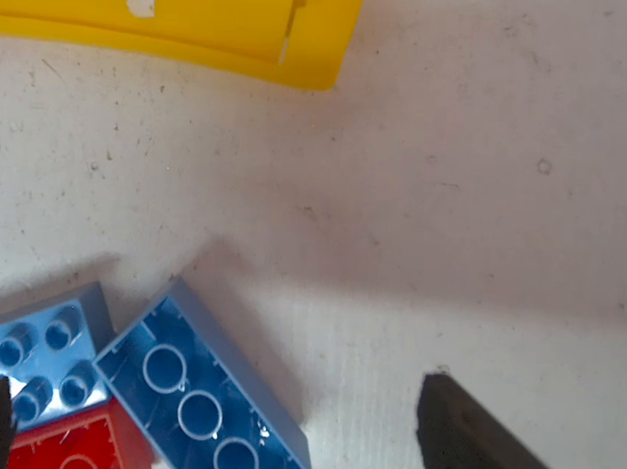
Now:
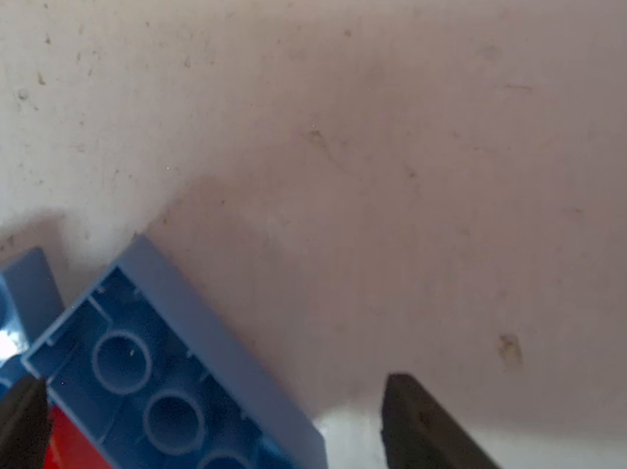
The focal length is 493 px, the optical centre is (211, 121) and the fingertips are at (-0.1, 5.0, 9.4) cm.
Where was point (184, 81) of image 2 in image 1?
[214, 164]
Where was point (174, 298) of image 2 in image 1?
[203, 324]
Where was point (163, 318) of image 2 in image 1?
[198, 337]
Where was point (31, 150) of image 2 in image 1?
[97, 207]
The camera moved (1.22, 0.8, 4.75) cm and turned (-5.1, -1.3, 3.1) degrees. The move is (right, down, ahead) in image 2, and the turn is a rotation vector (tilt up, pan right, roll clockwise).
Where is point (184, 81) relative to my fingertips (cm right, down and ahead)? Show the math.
In image 1: (214, 164)
Lens distortion: small
With the camera's turn undone = (214, 164) rotated by (5.1, 1.3, -3.1) degrees = (226, 120)
Disparity in x = 226 - 184 = 42 px
Pixels from centre = 226 - 211 = 15 px
Depth = (focal length * move right - pixels from centre * move ahead) / disparity = (493 * 1.22 - 15 * 4.75) / 42 = (601.46 - 71.25) / 42 = 530.21 / 42 = 12.6 cm
Right of the camera = (x - centre x) * depth / focal length = (184 - 211) * 12.6 / 493 = -0.7 cm
Down from the camera = (y - centre y) * depth / focal length = (81 - 121) * 12.6 / 493 = -1.0 cm
From the fingertips = (right, down, depth) - fingertips = (-0.7, -1.0, 12.6) - (-0.1, 5.0, 9.4) = (-0.6, -6.0, 3.2) cm
Between the fingers? no
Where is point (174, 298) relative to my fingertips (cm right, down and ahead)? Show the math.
In image 1: (203, 324)
Lens distortion: small
With the camera's turn undone = (203, 324) rotated by (5.1, 1.3, -3.1) degrees = (224, 274)
Disparity in x = 224 - 174 = 50 px
Pixels from centre = 224 - 211 = 13 px
Depth = (focal length * move right - pixels from centre * move ahead) / disparity = (493 * 1.22 - 13 * 4.75) / 50 = (601.46 - 61.75) / 50 = 539.71 / 50 = 10.8 cm
Right of the camera: about -0.8 cm
Down from the camera: about 3.6 cm
From the fingertips = (right, down, depth) - fingertips = (-0.8, 3.6, 10.8) - (-0.1, 5.0, 9.4) = (-0.7, -1.4, 1.4) cm
Between the fingers? no
